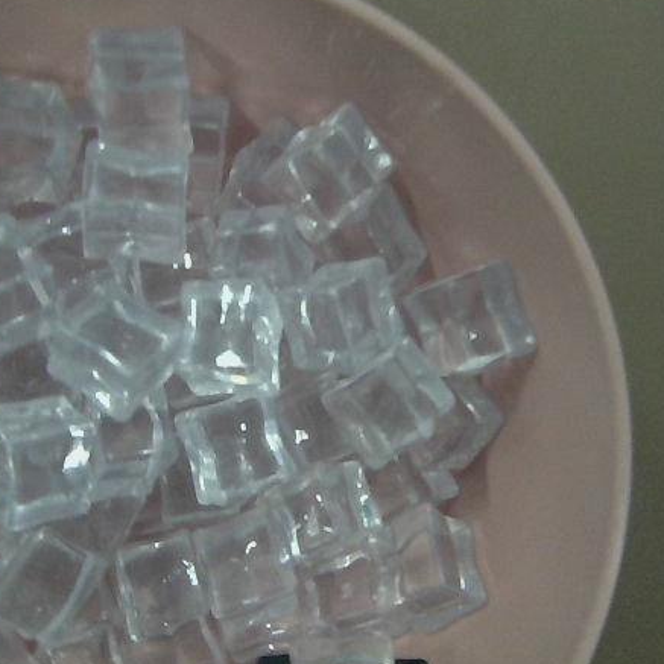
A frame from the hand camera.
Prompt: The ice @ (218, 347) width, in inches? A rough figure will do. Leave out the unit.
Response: 1

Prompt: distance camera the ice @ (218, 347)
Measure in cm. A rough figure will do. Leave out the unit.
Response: 18

